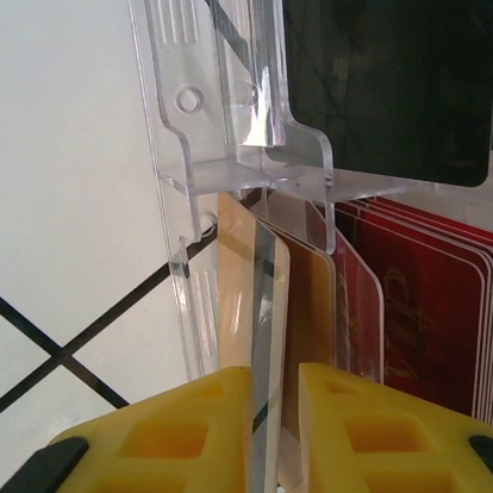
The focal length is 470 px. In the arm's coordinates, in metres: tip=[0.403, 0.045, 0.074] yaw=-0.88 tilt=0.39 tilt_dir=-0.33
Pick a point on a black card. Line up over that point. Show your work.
Black card: at (398, 45)
Going straight down, the gripper lands at: (213, 283)
Gap right in the picture ≈ 0.024 m
Gap up in the picture ≈ 0.065 m
Picture right, in the arm's axes = (cos(yaw), sin(yaw)) = (cos(-0.88), sin(-0.88)) = (0.637, -0.771)
Picture up, in the arm's axes = (-sin(yaw), cos(yaw)) = (0.771, 0.637)
Move = gap right * picture right + gap up * picture up = 0.024 * (0.637, -0.771) + 0.065 * (0.771, 0.637) = (0.065, 0.023) m
Goal = tip + move = (0.403, 0.045) + (0.065, 0.023) = (0.468, 0.068) m
Distance to move = sqrt(0.065^2 + 0.023^2) = 0.069 m
Lined up before moving (within 0.02 m)? 0.069 >= 0.02, so no
